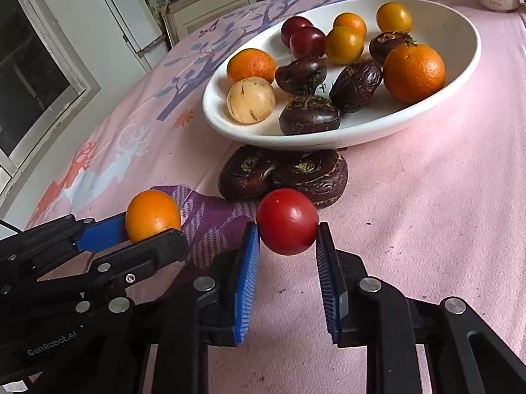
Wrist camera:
Okay, the red cherry tomato at pixel <287, 218> versus the white plate: which one's closer to the camera?
The red cherry tomato.
Can you estimate how wide the red cherry tomato at pixel <287, 218> actually is (centimetres)?
2.6 centimetres.
Which is the more distant of the small orange fruit at pixel <413, 68> and the pink patterned cloth?
The small orange fruit.
